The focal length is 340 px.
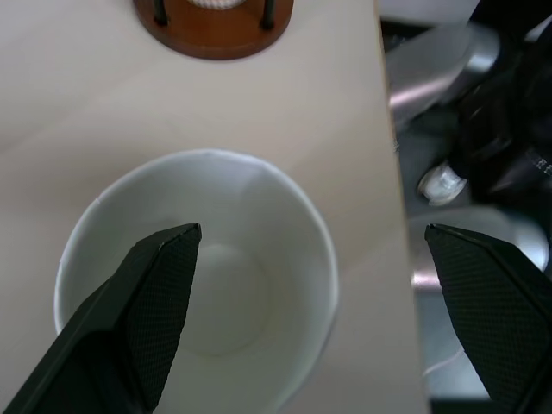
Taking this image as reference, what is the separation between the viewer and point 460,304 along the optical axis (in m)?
0.085

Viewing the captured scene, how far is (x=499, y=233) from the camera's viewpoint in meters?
0.336

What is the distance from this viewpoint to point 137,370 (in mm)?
63

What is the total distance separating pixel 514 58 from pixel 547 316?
429 millimetres

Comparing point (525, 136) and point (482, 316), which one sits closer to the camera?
point (482, 316)

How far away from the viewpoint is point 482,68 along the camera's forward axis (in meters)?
0.370

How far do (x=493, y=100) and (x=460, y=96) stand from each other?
0.132 feet

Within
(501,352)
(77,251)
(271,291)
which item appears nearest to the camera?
(501,352)

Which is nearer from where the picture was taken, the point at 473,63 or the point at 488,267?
the point at 488,267

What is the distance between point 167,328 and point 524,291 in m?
0.076

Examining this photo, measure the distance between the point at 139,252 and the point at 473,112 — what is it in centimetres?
42.2

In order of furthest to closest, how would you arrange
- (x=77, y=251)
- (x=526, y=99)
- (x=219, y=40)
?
(x=526, y=99), (x=219, y=40), (x=77, y=251)

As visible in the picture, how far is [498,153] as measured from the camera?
367mm

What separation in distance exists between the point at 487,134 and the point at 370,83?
0.209 metres

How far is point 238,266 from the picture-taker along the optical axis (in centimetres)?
15.5

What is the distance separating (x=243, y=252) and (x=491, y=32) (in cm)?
41.5

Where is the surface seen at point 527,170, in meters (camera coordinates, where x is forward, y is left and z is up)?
(0.343, -0.256, 0.037)

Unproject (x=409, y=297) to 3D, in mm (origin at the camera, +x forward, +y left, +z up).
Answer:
(192, -76, -52)

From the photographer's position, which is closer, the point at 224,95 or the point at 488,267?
the point at 488,267

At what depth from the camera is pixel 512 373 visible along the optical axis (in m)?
0.065

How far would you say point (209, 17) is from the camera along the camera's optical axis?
8.56 inches

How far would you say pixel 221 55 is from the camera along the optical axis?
21.8 cm

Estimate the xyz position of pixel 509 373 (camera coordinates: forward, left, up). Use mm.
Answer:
(67, -46, -33)
